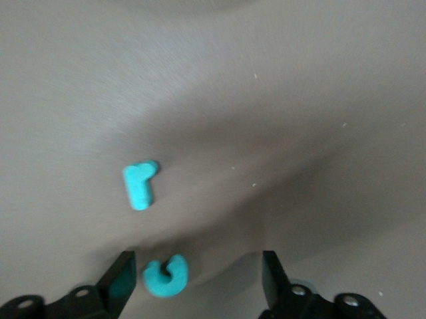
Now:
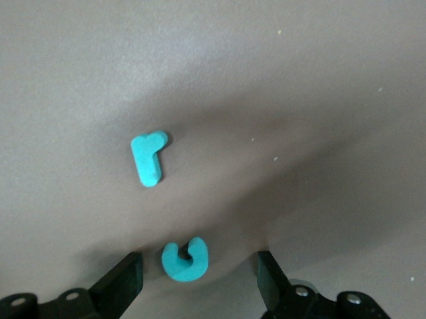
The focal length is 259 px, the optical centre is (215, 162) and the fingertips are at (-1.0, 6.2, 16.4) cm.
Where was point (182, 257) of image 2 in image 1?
[163, 273]
